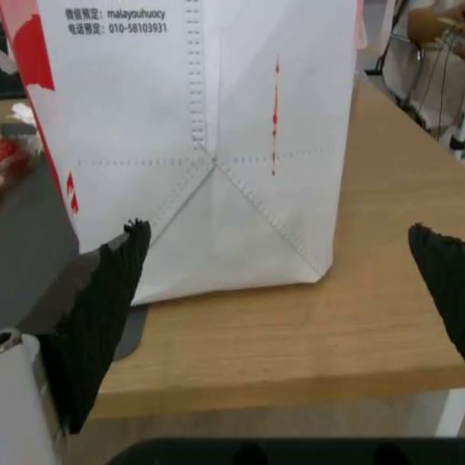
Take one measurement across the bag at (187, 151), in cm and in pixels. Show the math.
Physical size ~ 21.3 cm
Opposite edges: (48, 151), (343, 151)
Size in the image = 343 - 48 = 295 px
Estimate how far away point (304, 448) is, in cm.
4.8
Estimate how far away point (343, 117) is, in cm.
22.8
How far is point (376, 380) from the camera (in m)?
0.230
